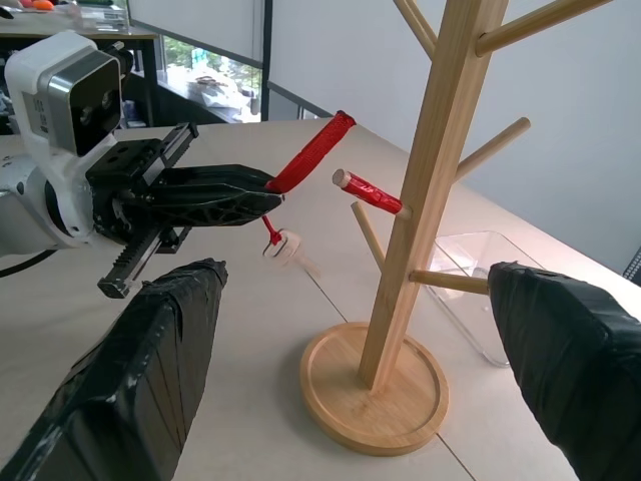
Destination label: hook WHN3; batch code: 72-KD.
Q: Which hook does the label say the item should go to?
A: The item should go to hook WHN3.
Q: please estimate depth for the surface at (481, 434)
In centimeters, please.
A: Approx. 31.8 centimetres.
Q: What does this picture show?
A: A robot gripper holds a red strap with a small object dangling from it, next to a wooden stand with pegs on a pale table.
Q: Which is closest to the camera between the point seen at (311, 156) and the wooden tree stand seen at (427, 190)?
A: The point seen at (311, 156).
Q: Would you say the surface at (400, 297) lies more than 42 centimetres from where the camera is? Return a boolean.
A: False
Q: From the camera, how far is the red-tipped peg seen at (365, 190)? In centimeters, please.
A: Approx. 21.7 centimetres.
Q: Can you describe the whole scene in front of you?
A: A wooden stand with several pegs, one of them wrapped in red, stands on a pale tabletop. On the left, another robot arm with a black gripper and a white-mounted camera holds a red strap, while your own black-wrapped fingers reach in from the bottom left and the right. A clear plastic tray sits behind the stand, and a bright window is visible in the background.
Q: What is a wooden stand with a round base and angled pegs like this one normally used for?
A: Hanging mugs or small items
